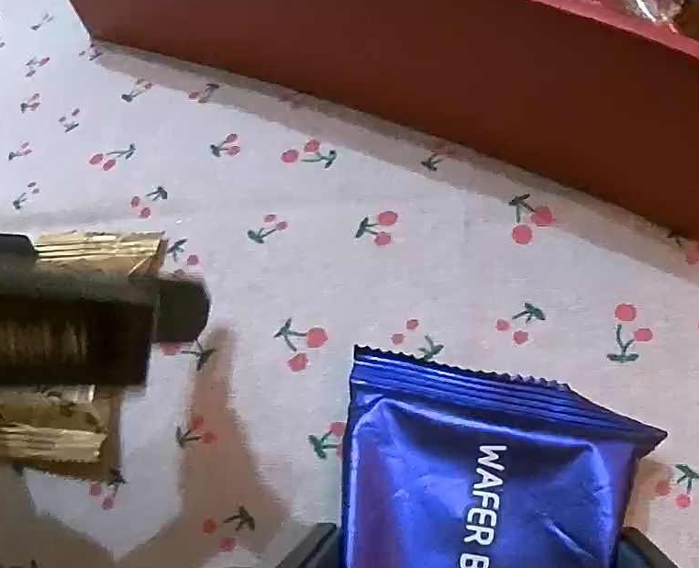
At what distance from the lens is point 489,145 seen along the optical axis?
207 mm

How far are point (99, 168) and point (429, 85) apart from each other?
0.126 metres

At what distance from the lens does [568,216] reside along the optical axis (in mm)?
195

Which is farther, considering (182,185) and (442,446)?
(182,185)

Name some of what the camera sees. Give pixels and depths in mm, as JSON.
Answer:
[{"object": "red box", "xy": [432, 49], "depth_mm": 184}, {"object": "blue wafer biscuit packet", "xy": [482, 544], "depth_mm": 127}]

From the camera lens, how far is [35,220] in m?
0.238

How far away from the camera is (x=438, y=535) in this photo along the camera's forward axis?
130 millimetres

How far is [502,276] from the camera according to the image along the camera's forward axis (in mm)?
189

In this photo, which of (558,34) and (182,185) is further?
(182,185)

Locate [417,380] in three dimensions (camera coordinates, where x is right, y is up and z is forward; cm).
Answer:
(1.5, -2.1, 14.6)

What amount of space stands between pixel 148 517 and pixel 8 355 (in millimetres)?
79

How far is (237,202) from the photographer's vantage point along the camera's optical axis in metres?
0.221

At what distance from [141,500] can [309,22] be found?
0.148 meters

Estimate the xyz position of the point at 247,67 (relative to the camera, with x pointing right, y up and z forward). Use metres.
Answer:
(-0.040, 0.081, 0.246)

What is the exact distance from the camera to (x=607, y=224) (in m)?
0.192

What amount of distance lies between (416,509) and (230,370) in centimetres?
7.7

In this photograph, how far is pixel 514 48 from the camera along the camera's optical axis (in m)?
0.166

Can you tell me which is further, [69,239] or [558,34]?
[69,239]
